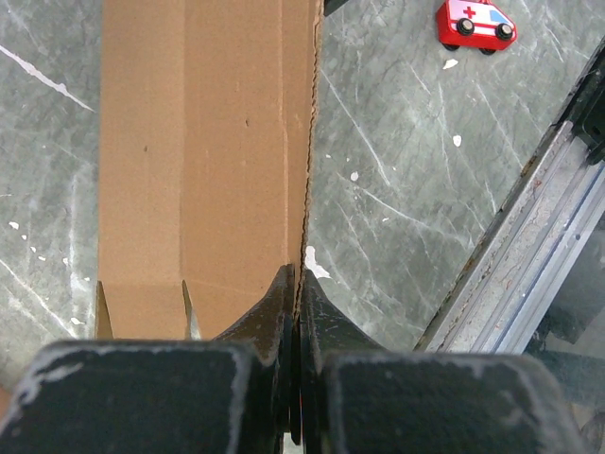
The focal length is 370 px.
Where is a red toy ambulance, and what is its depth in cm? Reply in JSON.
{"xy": [467, 23], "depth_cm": 31.7}
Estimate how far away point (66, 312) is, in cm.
27.3
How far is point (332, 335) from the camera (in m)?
0.083
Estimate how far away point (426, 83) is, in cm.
33.5
